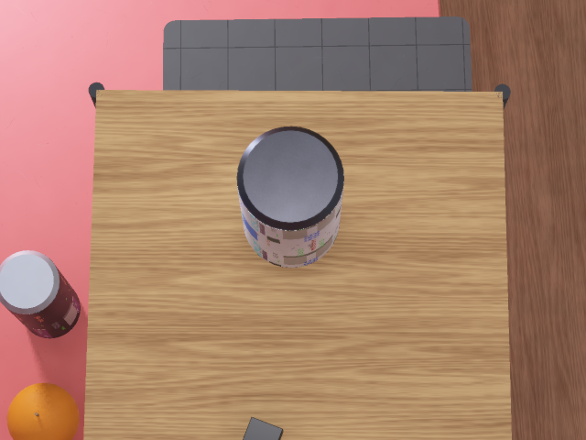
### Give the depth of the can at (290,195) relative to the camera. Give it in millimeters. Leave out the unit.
947

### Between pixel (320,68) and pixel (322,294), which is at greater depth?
pixel (320,68)

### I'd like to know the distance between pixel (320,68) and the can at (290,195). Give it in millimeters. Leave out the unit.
515

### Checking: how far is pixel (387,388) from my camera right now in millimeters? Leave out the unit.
1042

